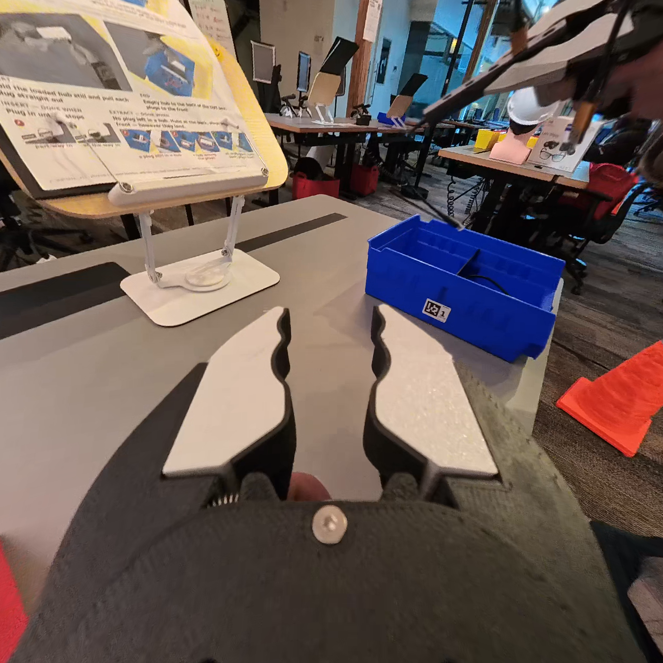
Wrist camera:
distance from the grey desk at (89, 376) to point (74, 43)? around 36.8 cm
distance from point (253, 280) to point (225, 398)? around 45.8 cm
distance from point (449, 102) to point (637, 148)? around 272.2 cm
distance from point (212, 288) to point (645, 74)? around 54.7 cm
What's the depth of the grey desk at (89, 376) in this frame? around 32.3 cm
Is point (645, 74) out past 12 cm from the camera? yes
